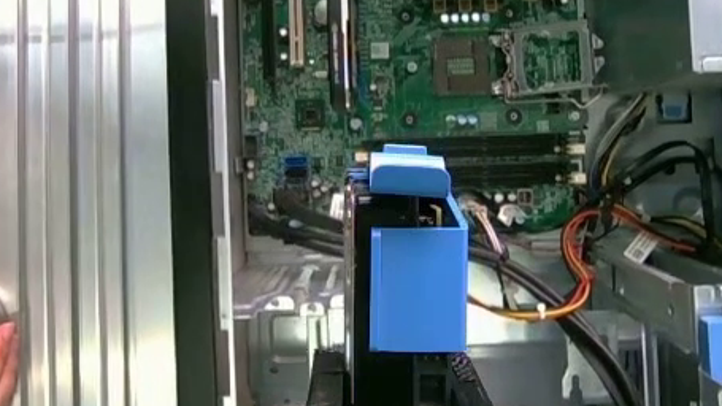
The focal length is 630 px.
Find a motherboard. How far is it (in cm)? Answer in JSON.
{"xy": [429, 34], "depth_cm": 45.5}
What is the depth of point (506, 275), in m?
0.388
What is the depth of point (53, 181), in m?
0.475
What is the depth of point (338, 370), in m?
0.138
